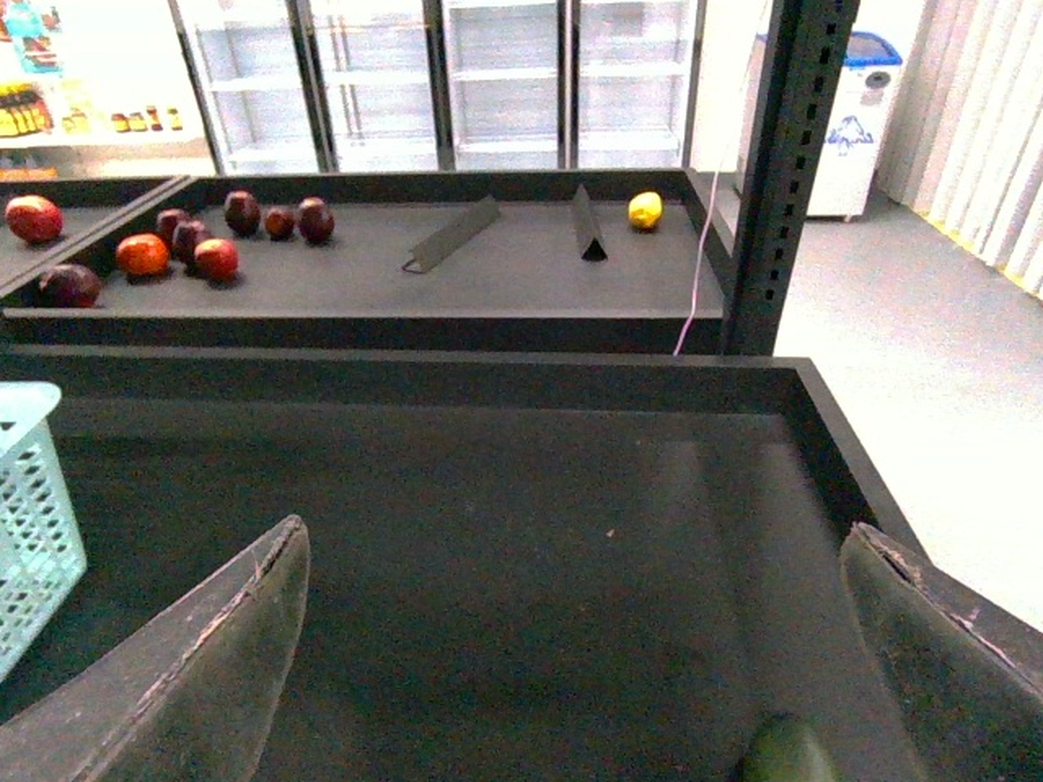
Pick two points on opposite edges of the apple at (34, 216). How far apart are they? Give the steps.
Physical size ~ 10.0 cm
Edge pixels: (34, 196), (34, 243)
Apparent size = 243 - 196 = 47 px
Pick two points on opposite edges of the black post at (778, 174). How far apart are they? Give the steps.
Physical size ~ 6.7 cm
Edge pixels: (749, 167), (812, 182)
Apparent size = sqrt((812 - 749)**2 + (182 - 167)**2) = 65 px
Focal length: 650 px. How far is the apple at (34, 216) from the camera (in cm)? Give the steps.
Distance = focal length * physical size / apparent size = 650 * 10.0 / 47 = 138.3 cm
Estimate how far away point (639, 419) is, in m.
0.81
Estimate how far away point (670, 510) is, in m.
0.67
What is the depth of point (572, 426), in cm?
79.5
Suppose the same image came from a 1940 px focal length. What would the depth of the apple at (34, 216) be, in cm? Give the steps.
Distance = focal length * physical size / apparent size = 1940 * 10.0 / 47 = 412.8 cm
